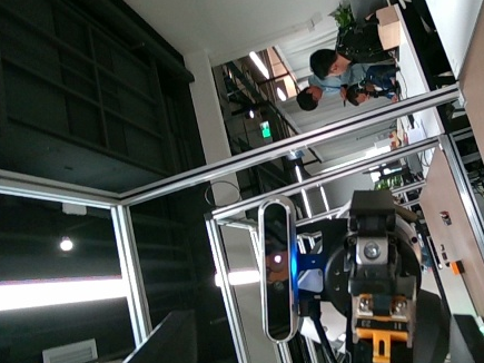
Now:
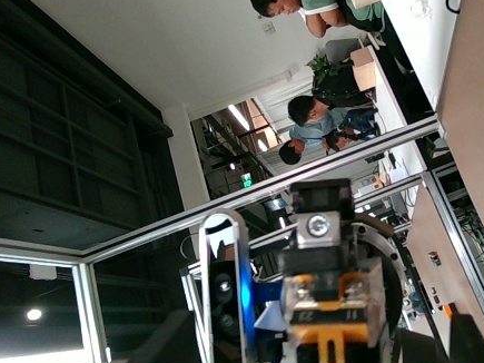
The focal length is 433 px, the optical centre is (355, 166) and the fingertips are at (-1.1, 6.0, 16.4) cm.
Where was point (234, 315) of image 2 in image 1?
[284, 283]
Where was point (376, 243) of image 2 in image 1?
[401, 230]
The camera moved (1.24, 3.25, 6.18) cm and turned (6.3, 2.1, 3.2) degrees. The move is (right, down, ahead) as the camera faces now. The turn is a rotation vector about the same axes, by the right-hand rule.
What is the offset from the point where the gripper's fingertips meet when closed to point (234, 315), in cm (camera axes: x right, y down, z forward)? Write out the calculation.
In image 1: (284, 283)
Lens distortion: small
Corrected for the turn = (284, 283) rotated by (-6.3, -2.1, -3.2) degrees = (273, 341)
Disparity in x = 273 − 234 = 39 px
Pixels from centre = 273 − 355 = -82 px
Depth = (focal length × move right − pixels from centre × move ahead) ÷ disparity = (433 × 1.24 − (-82) × 6.18) ÷ 39 = (536.92 − (-506.76)) ÷ 39 = 1043.68 ÷ 39 = 26.8 cm
Right of the camera ≈ -7.6 cm
Down from the camera ≈ 9.3 cm
From the fingertips = (right, down, depth) − fingertips = (-7.6, 9.3, 26.8) − (-1.1, 6.0, 16.4) = (-6.5, 3.3, 10.4) cm
Between the fingers? no
